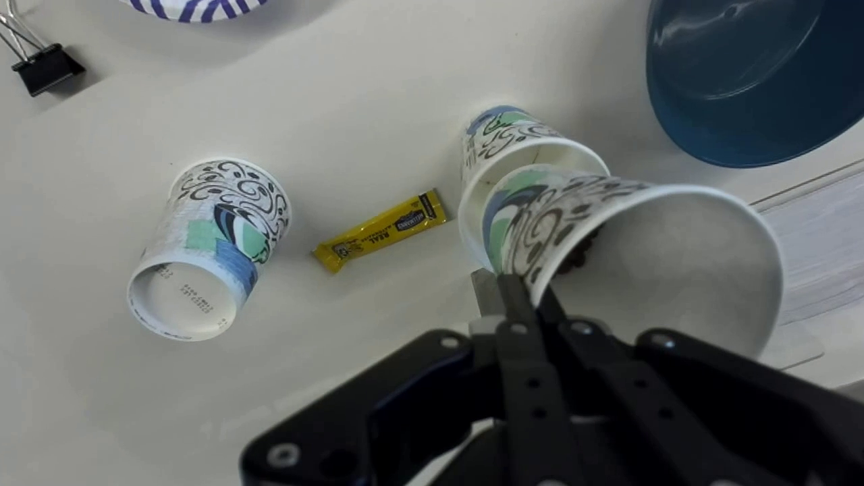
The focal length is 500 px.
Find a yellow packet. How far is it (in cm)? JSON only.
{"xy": [418, 214], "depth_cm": 39.2}
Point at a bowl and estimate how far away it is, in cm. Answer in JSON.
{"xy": [754, 66], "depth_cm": 35.8}
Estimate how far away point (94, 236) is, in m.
0.381
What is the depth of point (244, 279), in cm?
29.9
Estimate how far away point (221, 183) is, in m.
0.332
